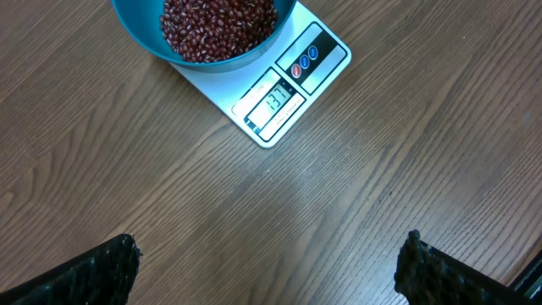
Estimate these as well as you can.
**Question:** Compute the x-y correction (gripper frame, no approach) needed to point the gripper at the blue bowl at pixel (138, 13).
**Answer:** Left: 128mm; up: 78mm.

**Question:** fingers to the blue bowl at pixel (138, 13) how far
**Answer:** 268mm.

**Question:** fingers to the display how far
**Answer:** 238mm.

